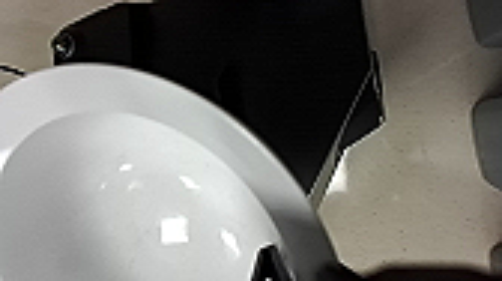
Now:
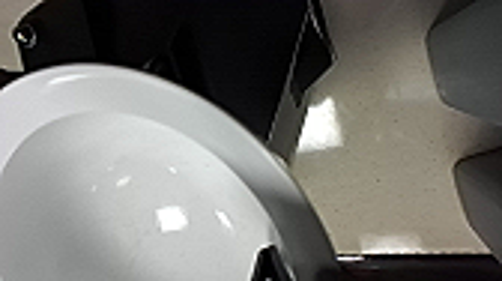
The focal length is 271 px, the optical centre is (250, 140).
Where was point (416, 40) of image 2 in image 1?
[461, 110]
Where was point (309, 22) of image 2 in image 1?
[369, 83]
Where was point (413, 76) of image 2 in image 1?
[454, 147]
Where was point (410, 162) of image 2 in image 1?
[441, 238]
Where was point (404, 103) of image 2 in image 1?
[442, 173]
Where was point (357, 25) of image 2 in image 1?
[399, 86]
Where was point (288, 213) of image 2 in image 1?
on the gripper
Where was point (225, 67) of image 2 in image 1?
[270, 113]
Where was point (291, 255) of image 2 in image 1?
on the gripper
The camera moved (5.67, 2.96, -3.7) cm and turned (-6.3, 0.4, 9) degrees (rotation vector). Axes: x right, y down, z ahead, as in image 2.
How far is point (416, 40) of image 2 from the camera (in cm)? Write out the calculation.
Match in image 1: (461, 110)
Lens distortion: small
With the camera's turn undone = (461, 110) rotated by (6.3, -0.4, -9) degrees = (453, 46)
Disparity in x = 453 - 416 = 37 px
Pixels from centre = 453 - 250 = 203 px
Depth = (focal length * move right - pixels from centre * move ahead) / disparity = (271 * 5.67 - 203 * (-3.7)) / 37 = (1536.57 - (-751.1)) / 37 = 2287.67 / 37 = 61.8 cm
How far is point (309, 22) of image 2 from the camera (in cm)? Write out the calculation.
Match in image 1: (369, 83)
Lens distortion: small
With the camera's turn undone = (369, 83) rotated by (6.3, -0.4, -9) degrees = (358, 33)
Disparity in x = 358 - 309 = 49 px
Pixels from centre = 358 - 250 = 108 px
Depth = (focal length * move right - pixels from centre * move ahead) / disparity = (271 * 5.67 - 108 * (-3.7)) / 49 = (1536.57 - (-399.6)) / 49 = 1936.17 / 49 = 39.5 cm
